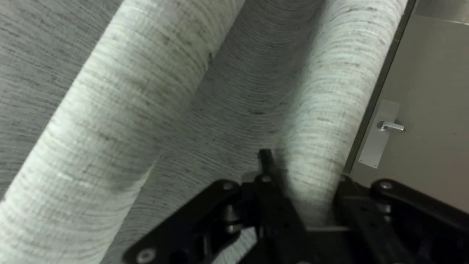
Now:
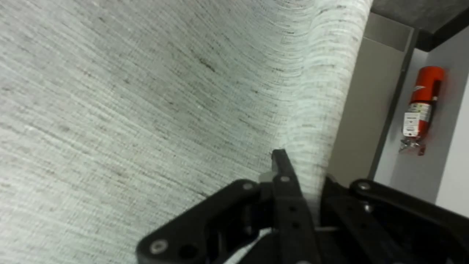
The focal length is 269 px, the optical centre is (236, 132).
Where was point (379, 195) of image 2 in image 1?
on the gripper
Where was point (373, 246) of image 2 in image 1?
on the gripper
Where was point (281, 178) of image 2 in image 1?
on the gripper
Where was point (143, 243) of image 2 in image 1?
on the gripper
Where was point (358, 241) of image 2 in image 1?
on the gripper
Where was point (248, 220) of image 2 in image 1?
on the gripper
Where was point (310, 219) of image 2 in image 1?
on the gripper
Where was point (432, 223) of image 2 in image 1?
on the gripper
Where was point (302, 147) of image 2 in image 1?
moved
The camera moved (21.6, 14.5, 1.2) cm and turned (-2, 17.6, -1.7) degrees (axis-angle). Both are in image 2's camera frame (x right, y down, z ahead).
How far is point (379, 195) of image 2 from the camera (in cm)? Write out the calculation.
Same point in image 1: it moves with the camera, so can't triangulate
Depth by eye: about 11.3 cm
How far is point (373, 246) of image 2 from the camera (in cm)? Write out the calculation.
Same point in image 1: it moves with the camera, so can't triangulate
Depth by eye: about 7.7 cm
